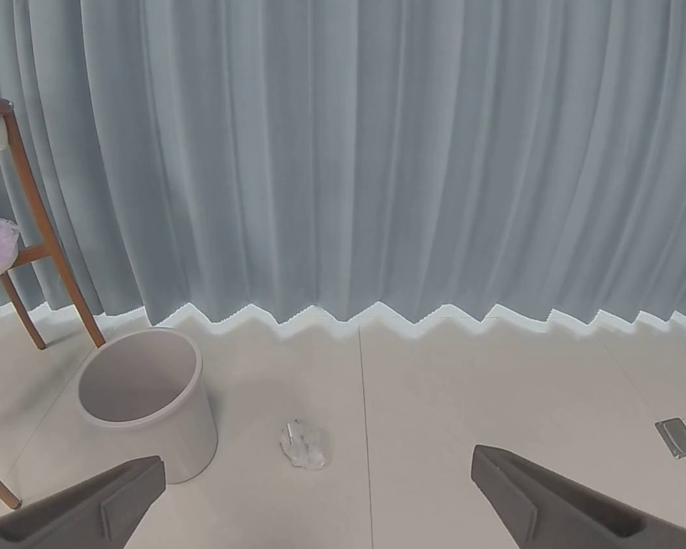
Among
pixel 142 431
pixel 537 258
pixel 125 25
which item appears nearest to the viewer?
pixel 142 431

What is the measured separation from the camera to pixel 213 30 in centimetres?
63.0

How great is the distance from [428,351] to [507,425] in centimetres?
27.6

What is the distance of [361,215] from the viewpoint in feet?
2.60

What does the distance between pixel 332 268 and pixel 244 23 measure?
0.61 metres

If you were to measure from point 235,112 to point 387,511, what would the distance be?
2.936 feet

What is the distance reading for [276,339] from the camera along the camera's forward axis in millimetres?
890

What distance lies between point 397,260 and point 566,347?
55.3 centimetres

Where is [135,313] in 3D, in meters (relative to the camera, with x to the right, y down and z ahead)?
(-0.677, 0.120, 0.974)

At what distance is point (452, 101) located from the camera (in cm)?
63.8

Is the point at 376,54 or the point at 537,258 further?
the point at 537,258

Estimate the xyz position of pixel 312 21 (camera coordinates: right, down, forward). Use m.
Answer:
(-0.059, -0.545, 0.624)

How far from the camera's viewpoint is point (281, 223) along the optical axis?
31.12 inches

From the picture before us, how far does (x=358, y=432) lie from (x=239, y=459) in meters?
0.25

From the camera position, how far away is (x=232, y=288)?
3.022 feet

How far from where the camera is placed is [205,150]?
72.8 centimetres

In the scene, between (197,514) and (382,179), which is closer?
(197,514)

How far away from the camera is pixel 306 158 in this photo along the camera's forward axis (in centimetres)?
77.3

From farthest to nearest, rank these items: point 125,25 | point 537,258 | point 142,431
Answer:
1. point 537,258
2. point 125,25
3. point 142,431

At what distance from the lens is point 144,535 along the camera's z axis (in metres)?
0.43

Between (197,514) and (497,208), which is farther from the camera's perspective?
(497,208)

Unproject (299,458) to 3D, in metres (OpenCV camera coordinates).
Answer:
(-0.082, 0.352, 0.586)

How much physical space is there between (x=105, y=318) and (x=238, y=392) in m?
0.59
